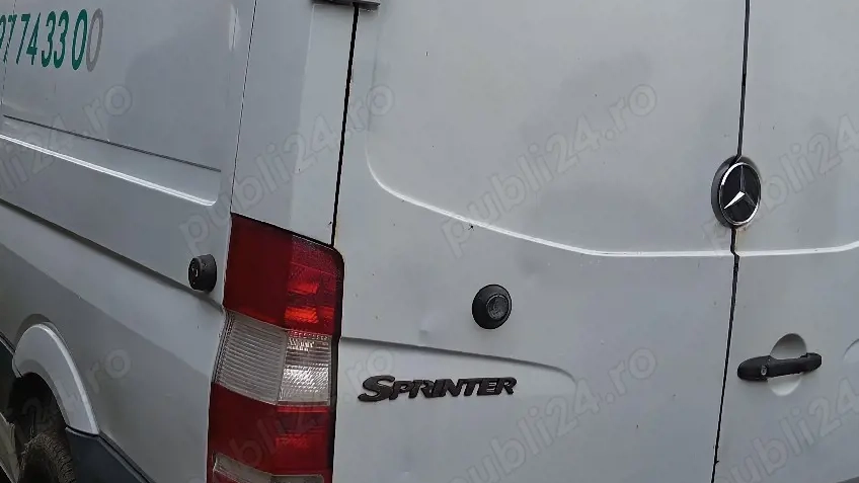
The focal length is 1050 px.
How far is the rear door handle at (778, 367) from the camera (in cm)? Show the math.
Edge pixels: (737, 374), (821, 359)
Actual span ≈ 17.7 cm
Span in the image = √((821 - 737)² + (374 - 359)²) = 85 px
Distance from the camera = focal length · actual span / span in the image = 1050 · 17.7 / 85 = 218.6 cm
